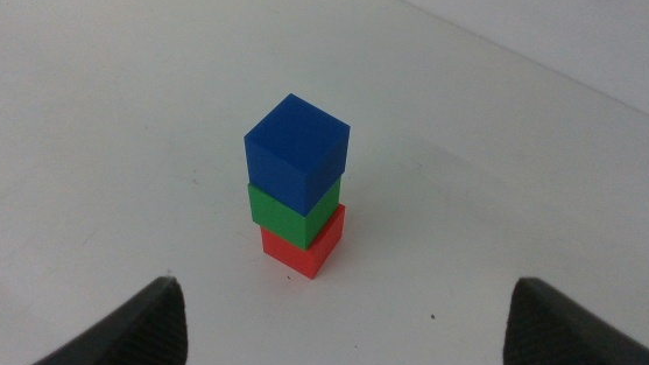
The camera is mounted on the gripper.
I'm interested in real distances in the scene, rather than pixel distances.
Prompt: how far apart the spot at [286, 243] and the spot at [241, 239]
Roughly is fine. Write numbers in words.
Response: six centimetres

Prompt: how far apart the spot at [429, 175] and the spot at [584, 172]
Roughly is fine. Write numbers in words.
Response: sixteen centimetres

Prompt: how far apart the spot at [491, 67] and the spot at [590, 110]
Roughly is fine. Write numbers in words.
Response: eleven centimetres

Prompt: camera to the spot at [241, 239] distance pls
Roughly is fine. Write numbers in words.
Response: forty-six centimetres

